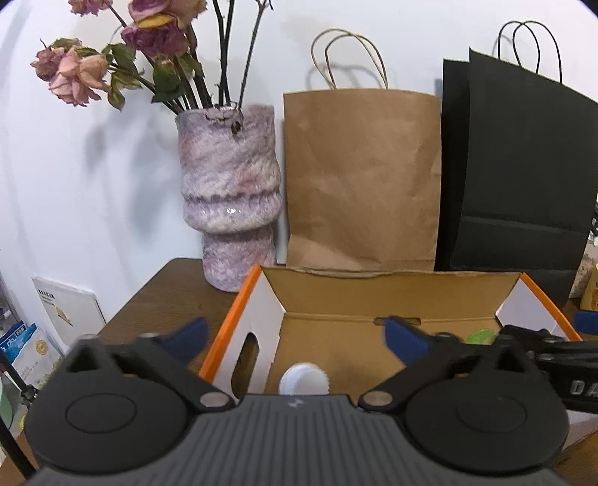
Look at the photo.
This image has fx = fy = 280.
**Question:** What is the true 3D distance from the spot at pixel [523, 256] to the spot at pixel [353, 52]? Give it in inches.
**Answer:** approx 14.1 inches

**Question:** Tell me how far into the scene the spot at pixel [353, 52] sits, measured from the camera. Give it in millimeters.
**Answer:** 310 millimeters from the camera.

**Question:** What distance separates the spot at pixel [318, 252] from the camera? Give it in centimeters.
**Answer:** Roughly 38.0 centimeters from the viewpoint.

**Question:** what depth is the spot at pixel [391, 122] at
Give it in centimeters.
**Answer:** Its depth is about 29.6 centimeters.

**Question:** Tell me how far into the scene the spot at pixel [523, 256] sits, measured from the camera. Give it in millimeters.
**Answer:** Looks like 278 millimeters.

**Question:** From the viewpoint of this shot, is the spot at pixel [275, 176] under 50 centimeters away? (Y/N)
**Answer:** Y

